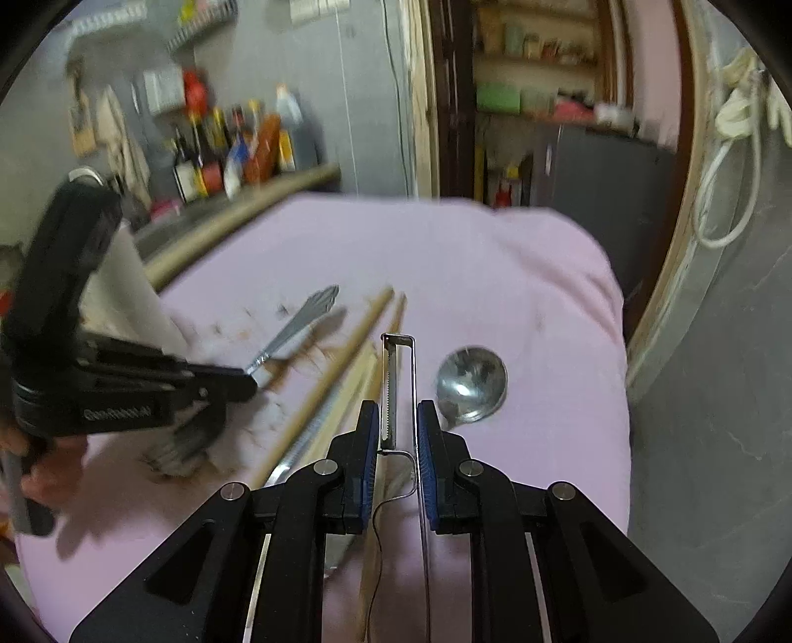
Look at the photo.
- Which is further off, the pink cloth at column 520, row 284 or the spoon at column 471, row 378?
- My answer is the pink cloth.
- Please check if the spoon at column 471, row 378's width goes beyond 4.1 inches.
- no
